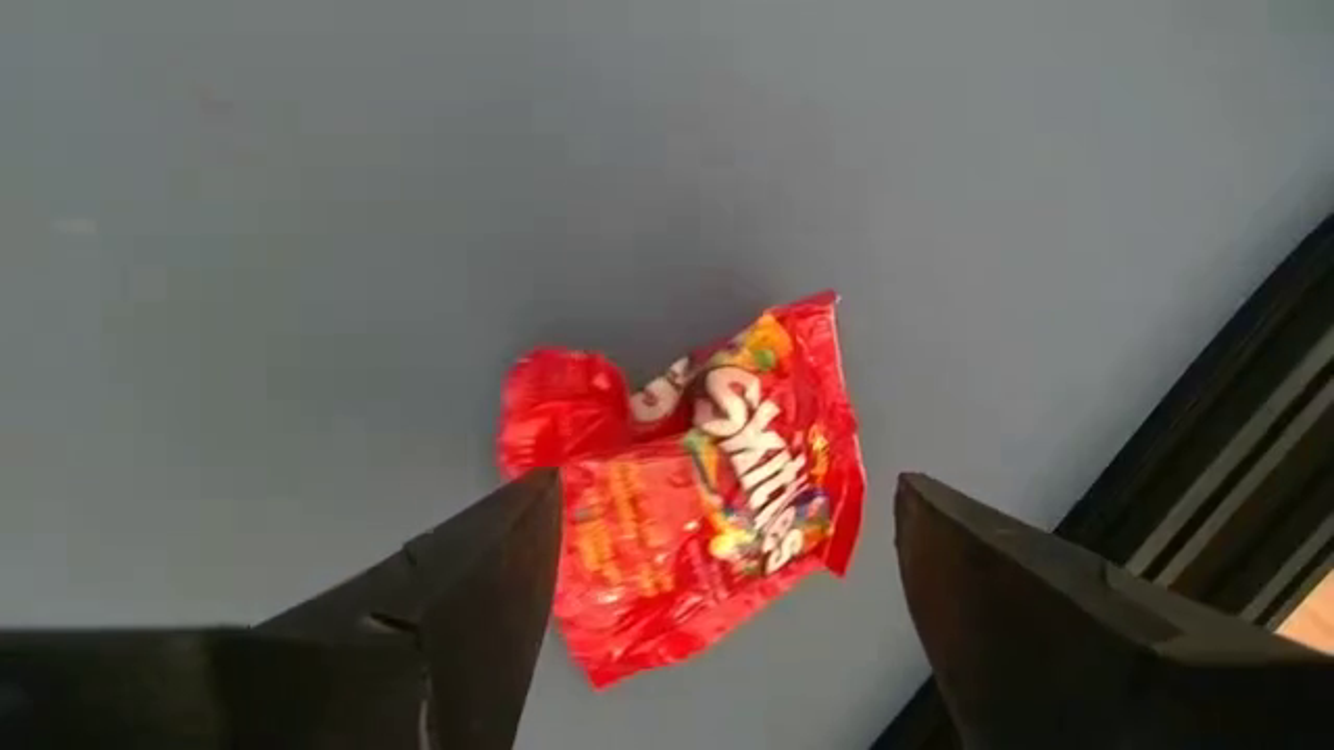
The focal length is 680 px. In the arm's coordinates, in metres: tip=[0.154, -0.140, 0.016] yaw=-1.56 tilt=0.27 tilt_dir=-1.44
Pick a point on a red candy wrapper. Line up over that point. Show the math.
Red candy wrapper: pixel (711, 461)
Spot straight below the gripper: (719, 470)
Offset right in the image ≈ -0.001 m
Offset up in the image ≈ 0.002 m
Image right, in the arm's axes = (cos(yaw), sin(yaw)) = (cos(-1.56), sin(-1.56)) = (0.011, -1.000)
Image up, in the arm's axes = (-sin(yaw), cos(yaw)) = (1.000, 0.011)
Move = offset right * image right + offset up * image up = -0.001 * (0.011, -1.000) + 0.002 * (1.000, 0.011) = (0.002, 0.001) m
New position = tip + move = (0.154, -0.140) + (0.002, 0.001) = (0.156, -0.139) m
Distance to move = sqrt(0.002^2 + 0.001^2) = 0.002 m
Lined up before moving (within 0.02 m)? 0.002 < 0.02, so yes
